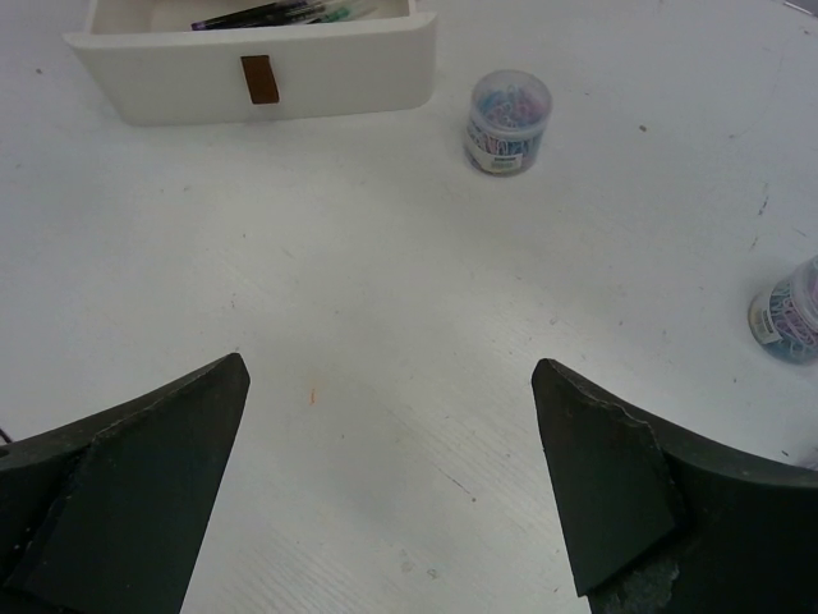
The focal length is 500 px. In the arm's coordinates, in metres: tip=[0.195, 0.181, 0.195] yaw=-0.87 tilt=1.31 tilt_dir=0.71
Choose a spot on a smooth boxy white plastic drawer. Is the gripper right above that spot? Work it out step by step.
Smooth boxy white plastic drawer: at (162, 73)
Going straight down, the gripper lands at: (403, 460)
Offset right in the picture: about -0.182 m
Offset up in the picture: about 0.269 m
Picture right, in the arm's axes = (cos(yaw), sin(yaw)) = (cos(-0.87), sin(-0.87)) = (0.645, -0.764)
Picture up, in the arm's axes = (-sin(yaw), cos(yaw)) = (0.764, 0.645)
Move = offset right * picture right + offset up * picture up = -0.182 * (0.645, -0.764) + 0.269 * (0.764, 0.645) = (0.088, 0.313) m
Goal = tip + move = (0.195, 0.181) + (0.088, 0.313) = (0.283, 0.494) m
Distance to move = sqrt(0.088^2 + 0.313^2) = 0.325 m
Lined up (within 0.02 m)? 0.325 >= 0.02, so no
